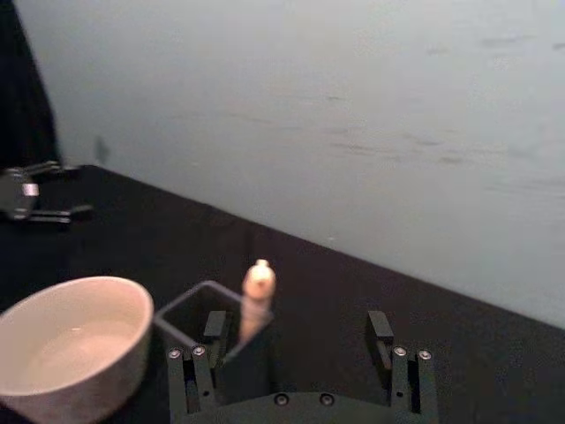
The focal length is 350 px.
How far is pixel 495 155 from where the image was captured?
36.0cm

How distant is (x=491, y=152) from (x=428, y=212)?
9.8 centimetres

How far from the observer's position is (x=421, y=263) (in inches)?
17.92

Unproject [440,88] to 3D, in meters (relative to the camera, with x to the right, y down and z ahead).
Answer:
(0.169, -0.131, 0.366)

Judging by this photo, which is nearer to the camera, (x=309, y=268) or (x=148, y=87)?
(x=309, y=268)

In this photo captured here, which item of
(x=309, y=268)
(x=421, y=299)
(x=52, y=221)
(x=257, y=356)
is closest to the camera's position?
(x=257, y=356)

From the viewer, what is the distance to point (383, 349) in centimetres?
14.2

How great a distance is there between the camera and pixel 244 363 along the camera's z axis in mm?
213

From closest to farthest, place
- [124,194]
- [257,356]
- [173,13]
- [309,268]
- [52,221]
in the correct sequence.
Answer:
[257,356], [52,221], [309,268], [173,13], [124,194]

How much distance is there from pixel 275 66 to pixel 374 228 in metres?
0.258

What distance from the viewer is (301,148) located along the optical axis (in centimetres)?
49.6

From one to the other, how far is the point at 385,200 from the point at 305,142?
0.137 metres

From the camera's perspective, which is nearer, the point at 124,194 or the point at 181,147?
the point at 181,147

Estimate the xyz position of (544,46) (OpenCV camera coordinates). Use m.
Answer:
(0.233, -0.147, 0.306)

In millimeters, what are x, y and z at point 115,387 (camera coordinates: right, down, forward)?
(-129, 136, 268)

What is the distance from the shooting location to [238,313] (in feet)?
0.793

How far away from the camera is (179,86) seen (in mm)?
591

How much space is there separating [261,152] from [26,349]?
37.4 centimetres

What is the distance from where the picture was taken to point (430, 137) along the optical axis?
390mm

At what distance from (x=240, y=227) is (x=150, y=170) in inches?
11.33

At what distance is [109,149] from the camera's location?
0.799 metres

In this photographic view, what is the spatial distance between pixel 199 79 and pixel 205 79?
0.049 ft

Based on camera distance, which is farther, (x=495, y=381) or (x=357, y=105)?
(x=357, y=105)
